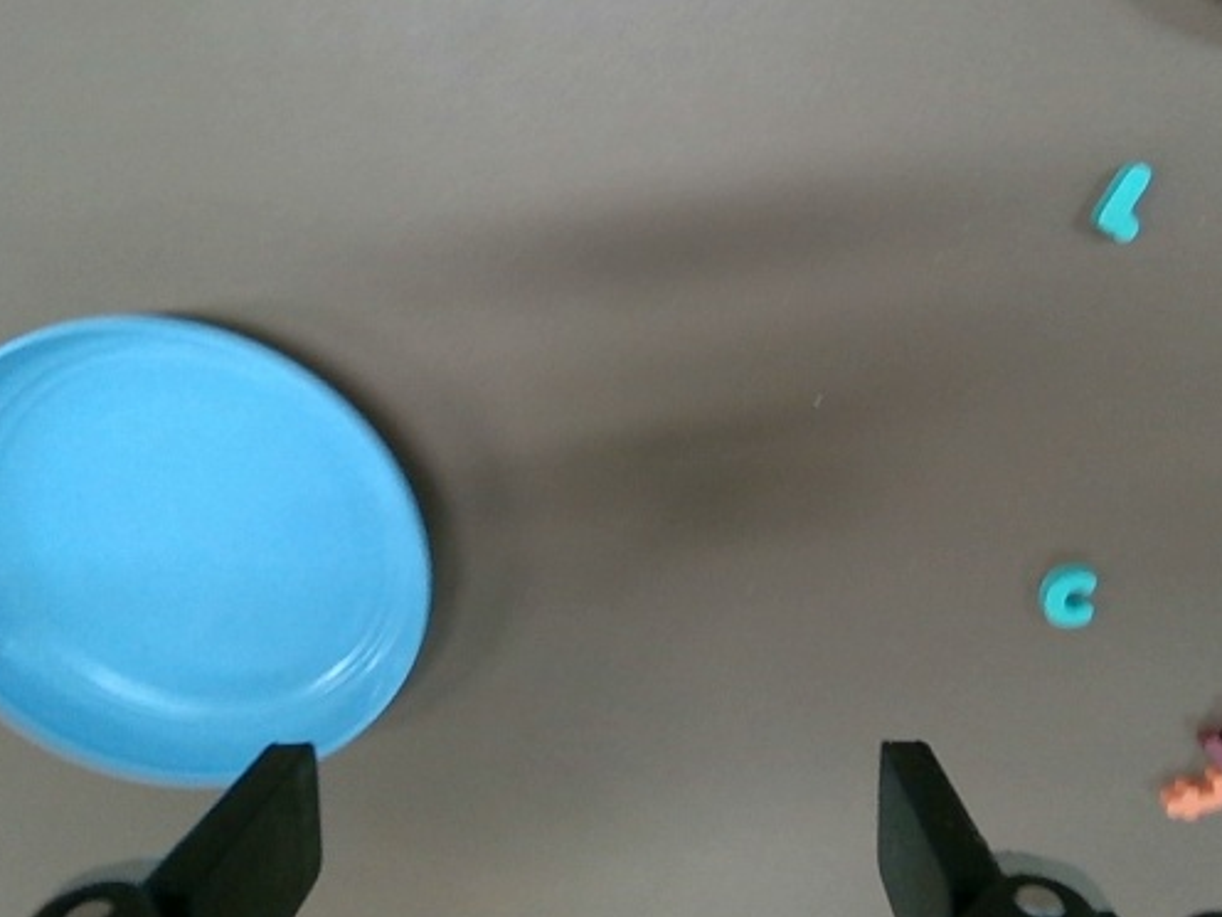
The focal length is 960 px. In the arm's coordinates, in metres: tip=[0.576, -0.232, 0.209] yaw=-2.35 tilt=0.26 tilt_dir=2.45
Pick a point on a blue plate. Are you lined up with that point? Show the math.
Blue plate: at (163, 548)
Where the gripper would land: (619, 368)
Error right in the image ~ -0.184 m
Error up in the image ~ -0.068 m
Image right, in the arm's axes = (cos(yaw), sin(yaw)) = (cos(-2.35), sin(-2.35)) = (-0.703, -0.711)
Image up, in the arm's axes = (-sin(yaw), cos(yaw)) = (0.711, -0.703)
Move = error right * image right + error up * image up = -0.184 * (-0.703, -0.711) + (-0.068) * (0.711, -0.703) = (0.081, 0.179) m
Target = tip + move = (0.576, -0.232) + (0.081, 0.179) = (0.657, -0.053) m
Length of the move = sqrt(0.081**2 + 0.179**2) = 0.196 m
Lined up (within 0.02 m)? 0.196 >= 0.02, so no
